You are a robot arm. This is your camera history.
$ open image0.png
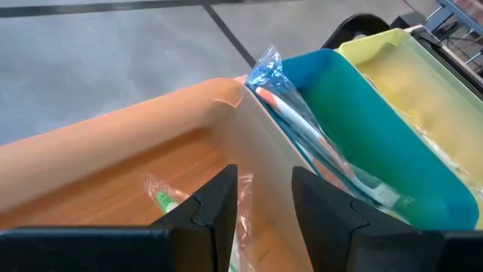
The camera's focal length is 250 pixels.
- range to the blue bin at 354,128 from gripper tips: 7.1 in
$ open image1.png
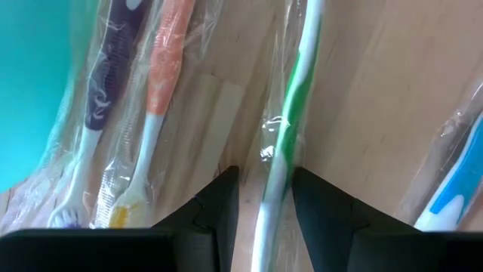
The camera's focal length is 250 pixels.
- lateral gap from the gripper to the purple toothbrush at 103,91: 2.6 in left
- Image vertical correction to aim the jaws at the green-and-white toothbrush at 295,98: up
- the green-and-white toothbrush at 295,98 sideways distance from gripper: 0.4 in right
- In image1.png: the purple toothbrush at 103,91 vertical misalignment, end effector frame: 1.6 in up
